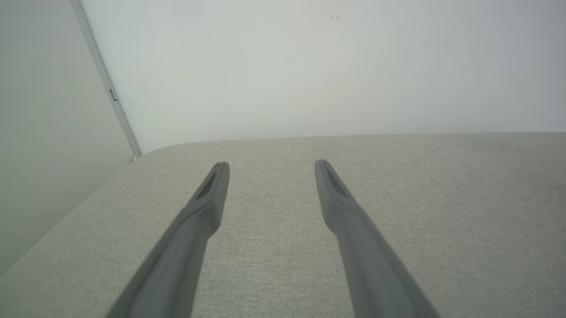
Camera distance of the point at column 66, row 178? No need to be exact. 52 cm
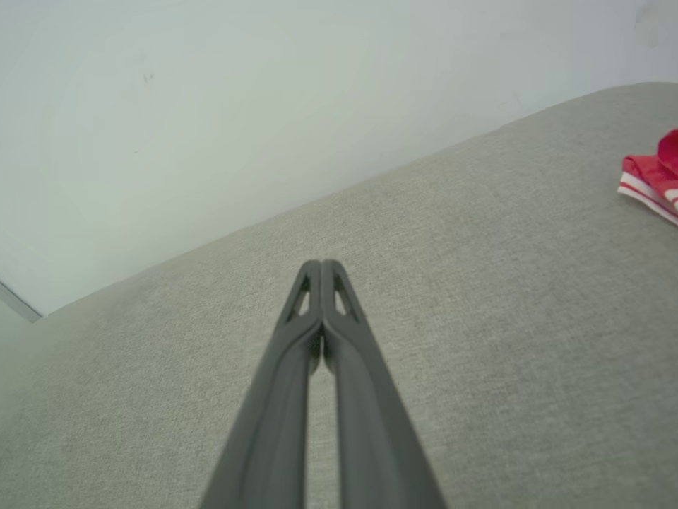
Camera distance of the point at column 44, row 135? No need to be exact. 61 cm
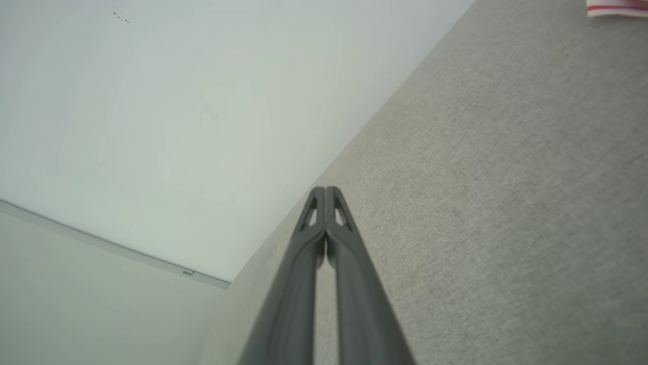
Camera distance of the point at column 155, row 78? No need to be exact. 57 cm
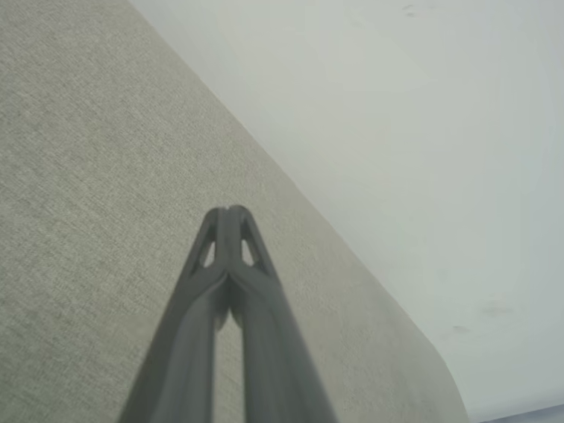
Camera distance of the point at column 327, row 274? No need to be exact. 41 cm
